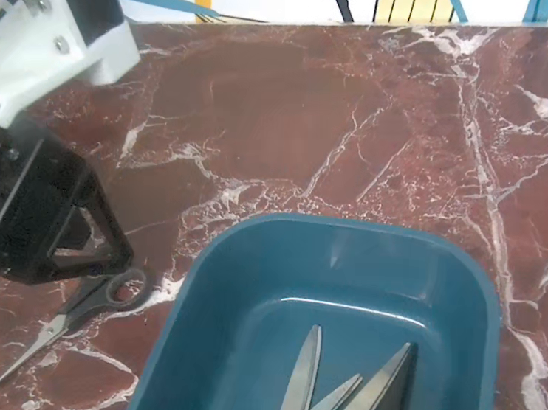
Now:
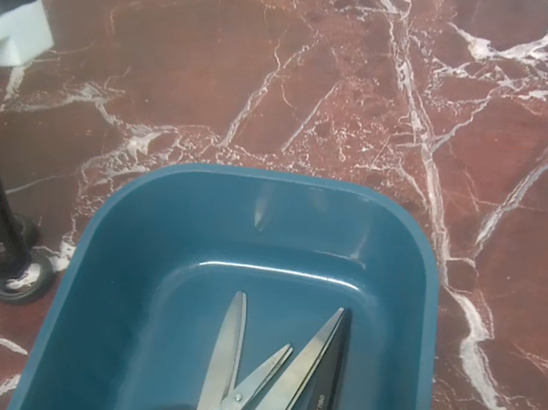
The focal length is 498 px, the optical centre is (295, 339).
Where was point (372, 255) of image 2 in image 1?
[438, 296]
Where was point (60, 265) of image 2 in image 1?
[162, 297]
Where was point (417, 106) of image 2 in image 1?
[484, 161]
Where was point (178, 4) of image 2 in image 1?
[268, 75]
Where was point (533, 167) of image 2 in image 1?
out of view
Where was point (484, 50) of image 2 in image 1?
out of view
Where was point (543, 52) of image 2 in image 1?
out of view
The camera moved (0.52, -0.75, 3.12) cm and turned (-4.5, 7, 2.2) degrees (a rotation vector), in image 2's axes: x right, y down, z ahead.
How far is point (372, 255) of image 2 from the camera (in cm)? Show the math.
Match in image 1: (438, 296)
Lens distortion: small, but non-square pixels can throw off triangulation
Depth by eye ≈ 26.1 cm
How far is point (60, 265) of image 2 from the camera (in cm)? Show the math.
Match in image 1: (162, 297)
Lens distortion: small
Without the rotation = (162, 297) rotated by (4.5, -7, -2.2) degrees = (90, 261)
Parallax in x = 90 − 60 = 30 px
Pixels from centre = 90 − 295 = -205 px
Depth = (focal length × move right − pixels from centre × move ahead) ÷ parallax = (498 × 0.52 − (-205) × 3.12) ÷ 30 = (258.96 − (-639.6)) ÷ 30 = 898.56 ÷ 30 = 30.0 cm
